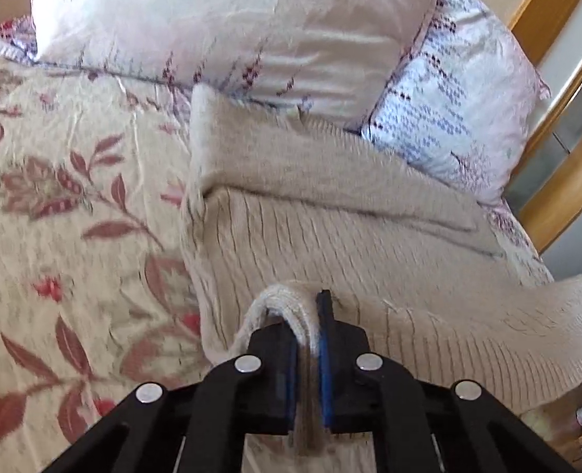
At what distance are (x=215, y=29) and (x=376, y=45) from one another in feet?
0.766

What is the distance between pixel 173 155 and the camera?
0.271 meters

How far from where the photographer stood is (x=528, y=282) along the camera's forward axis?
1.507 ft

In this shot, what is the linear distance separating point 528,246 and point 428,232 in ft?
1.457

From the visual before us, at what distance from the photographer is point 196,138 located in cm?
28.1

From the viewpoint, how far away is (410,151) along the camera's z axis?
0.500m

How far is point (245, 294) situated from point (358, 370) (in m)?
0.127

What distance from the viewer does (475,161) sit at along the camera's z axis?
20.61 inches

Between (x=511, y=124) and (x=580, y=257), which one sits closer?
(x=511, y=124)

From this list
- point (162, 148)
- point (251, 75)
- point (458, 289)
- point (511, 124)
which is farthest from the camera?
point (511, 124)

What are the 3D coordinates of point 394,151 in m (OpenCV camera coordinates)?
(0.171, -0.141, 0.502)

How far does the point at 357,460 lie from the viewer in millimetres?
151

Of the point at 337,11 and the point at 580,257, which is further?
the point at 580,257

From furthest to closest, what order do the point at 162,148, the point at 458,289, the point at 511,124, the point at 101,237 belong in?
the point at 511,124, the point at 458,289, the point at 162,148, the point at 101,237

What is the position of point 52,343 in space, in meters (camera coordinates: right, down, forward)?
(-0.127, 0.058, 0.128)

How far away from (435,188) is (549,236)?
61.16 inches

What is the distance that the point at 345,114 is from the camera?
17.81 inches

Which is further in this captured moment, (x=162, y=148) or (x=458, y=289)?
(x=458, y=289)

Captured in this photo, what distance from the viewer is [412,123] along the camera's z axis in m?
0.473

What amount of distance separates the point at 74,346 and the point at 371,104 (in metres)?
0.491

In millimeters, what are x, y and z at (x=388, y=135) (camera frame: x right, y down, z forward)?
(158, -164, 484)

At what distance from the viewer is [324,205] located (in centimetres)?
31.4

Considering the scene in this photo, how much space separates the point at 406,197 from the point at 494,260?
0.594ft
